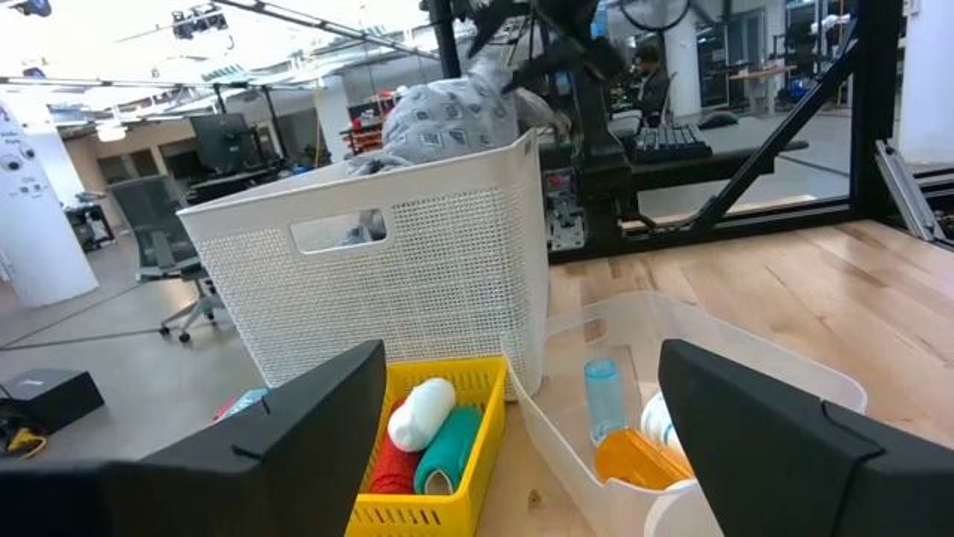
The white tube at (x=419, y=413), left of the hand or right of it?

left

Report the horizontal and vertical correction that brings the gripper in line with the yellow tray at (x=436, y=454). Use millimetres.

left: 40 / down: 161

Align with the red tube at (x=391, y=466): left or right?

left

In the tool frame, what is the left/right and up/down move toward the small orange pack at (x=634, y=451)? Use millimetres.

right: 78 / down: 136

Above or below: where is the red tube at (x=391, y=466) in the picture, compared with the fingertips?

below

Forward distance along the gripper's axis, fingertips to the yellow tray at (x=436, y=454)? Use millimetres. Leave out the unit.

156

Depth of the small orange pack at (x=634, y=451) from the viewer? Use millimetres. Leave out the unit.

277

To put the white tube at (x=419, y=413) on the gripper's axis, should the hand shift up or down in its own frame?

down

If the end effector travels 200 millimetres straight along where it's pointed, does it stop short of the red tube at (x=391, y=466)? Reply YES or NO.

NO

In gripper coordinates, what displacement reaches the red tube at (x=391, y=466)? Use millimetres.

left: 72 / down: 178 / forward: 164

